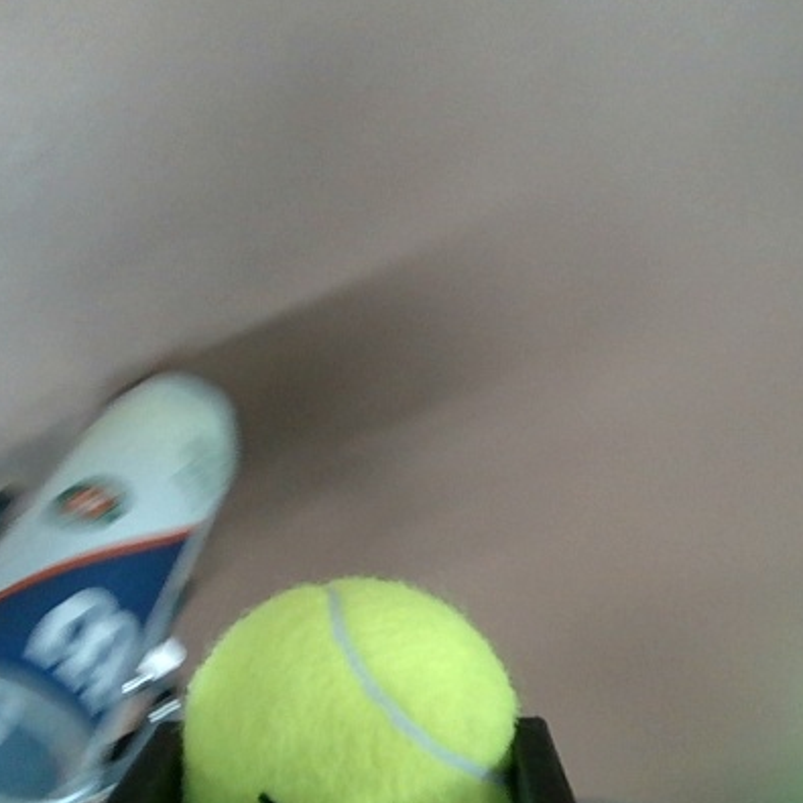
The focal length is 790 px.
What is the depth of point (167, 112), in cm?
33.0
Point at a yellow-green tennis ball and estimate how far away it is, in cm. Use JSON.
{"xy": [350, 724], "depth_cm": 12.0}
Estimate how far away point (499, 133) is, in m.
0.330
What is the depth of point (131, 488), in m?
0.321
